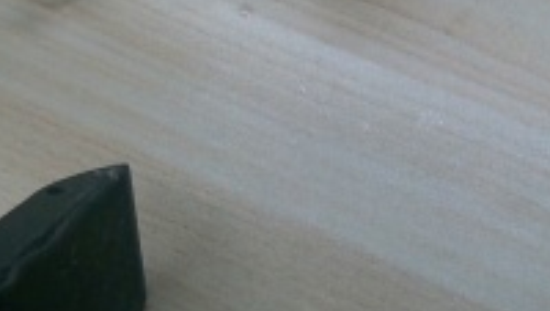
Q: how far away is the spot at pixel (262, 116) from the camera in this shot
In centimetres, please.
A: About 11.3 cm.
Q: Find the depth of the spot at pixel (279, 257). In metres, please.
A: About 0.100 m.
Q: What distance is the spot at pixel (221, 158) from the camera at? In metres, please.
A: About 0.110 m.
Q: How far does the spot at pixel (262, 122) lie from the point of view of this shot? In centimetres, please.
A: About 11.2 cm.
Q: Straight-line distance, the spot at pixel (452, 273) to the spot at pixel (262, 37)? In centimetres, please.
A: About 5.9 cm.
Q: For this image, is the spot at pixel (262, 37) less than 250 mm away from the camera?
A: Yes.
